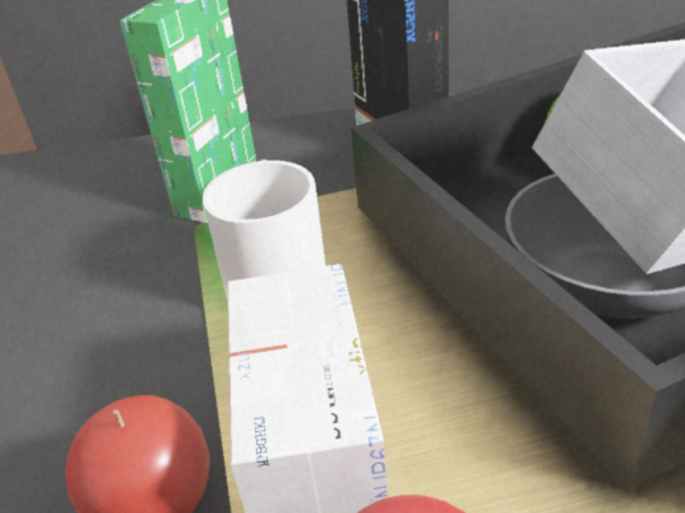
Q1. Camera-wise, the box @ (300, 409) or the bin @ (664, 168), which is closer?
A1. box

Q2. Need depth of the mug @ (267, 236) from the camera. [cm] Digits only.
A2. 43.4

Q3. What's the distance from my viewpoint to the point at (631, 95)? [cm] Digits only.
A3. 37.2

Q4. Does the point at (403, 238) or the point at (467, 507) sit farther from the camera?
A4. point at (403, 238)

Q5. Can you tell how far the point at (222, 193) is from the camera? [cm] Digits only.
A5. 47.9

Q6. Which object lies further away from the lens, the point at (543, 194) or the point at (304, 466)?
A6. point at (543, 194)

